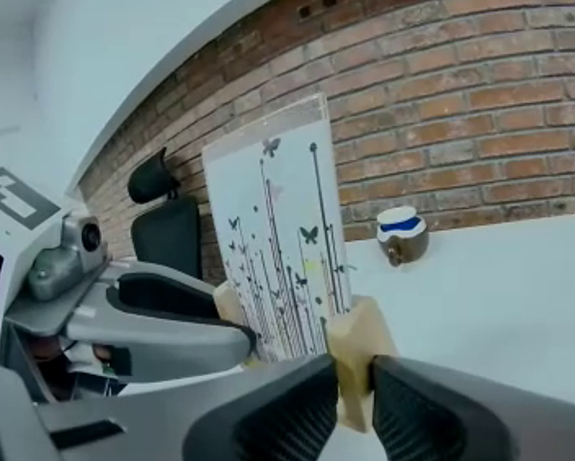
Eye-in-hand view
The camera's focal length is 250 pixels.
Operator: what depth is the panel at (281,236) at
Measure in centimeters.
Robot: 11.4
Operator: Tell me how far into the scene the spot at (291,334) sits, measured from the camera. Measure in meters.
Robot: 0.121
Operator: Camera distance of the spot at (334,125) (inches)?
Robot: 24.7
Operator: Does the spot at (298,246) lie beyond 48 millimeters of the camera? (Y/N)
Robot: Y
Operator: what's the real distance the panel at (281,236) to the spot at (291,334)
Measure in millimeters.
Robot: 50
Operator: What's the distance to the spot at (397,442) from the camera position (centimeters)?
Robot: 7.2
